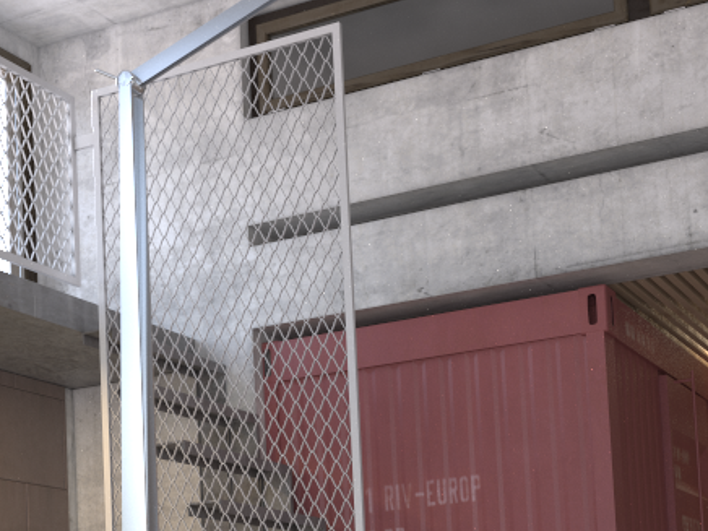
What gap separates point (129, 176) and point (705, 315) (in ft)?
17.0

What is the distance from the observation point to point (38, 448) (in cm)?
772

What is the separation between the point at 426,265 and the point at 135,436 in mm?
4228

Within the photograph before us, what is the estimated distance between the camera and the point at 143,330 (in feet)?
10.7

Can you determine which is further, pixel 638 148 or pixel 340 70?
pixel 638 148

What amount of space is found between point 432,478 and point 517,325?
861 mm

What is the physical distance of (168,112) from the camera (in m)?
8.24

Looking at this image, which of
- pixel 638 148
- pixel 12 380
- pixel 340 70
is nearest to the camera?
pixel 340 70

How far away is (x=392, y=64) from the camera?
25.4ft

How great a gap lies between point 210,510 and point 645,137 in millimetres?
2674

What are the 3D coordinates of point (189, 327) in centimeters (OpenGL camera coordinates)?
(-89, -34, -785)

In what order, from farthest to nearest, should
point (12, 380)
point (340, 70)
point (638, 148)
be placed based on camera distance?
1. point (12, 380)
2. point (638, 148)
3. point (340, 70)

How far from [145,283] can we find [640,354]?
455cm

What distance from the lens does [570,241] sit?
6931mm

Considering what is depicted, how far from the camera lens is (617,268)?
688 cm

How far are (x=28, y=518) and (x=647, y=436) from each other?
3297 millimetres

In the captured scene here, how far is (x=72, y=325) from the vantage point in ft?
22.6

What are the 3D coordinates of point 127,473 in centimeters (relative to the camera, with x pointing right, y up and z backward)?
(-50, -45, -312)

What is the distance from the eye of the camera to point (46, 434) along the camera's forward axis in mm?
7808

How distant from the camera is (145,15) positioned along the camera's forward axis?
27.8 feet

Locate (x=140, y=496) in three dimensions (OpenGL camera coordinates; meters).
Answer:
(-0.47, -0.50, -3.10)

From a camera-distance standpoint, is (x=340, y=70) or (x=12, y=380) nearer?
(x=340, y=70)

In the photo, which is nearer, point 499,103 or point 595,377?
point 595,377
